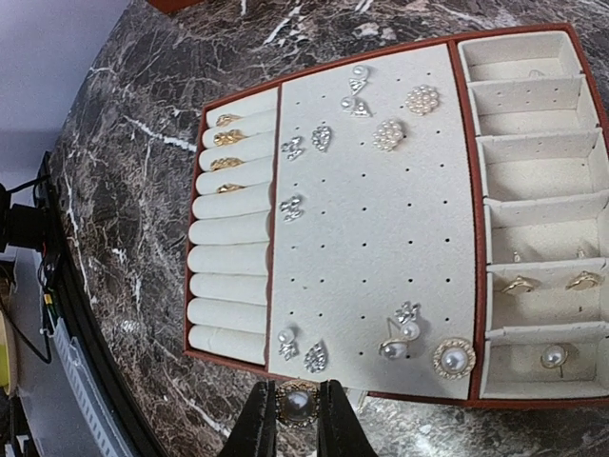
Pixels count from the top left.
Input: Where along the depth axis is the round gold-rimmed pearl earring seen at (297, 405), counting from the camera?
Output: Roughly 3.2 inches
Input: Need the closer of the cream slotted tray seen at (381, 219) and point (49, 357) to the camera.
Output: The cream slotted tray seen at (381, 219)
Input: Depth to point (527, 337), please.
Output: Roughly 3.7 inches
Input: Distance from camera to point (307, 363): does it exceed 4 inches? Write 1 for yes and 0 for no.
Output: 1
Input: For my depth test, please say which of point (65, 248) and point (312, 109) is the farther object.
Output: Point (65, 248)
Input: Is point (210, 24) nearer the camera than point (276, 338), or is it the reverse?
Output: Point (276, 338)
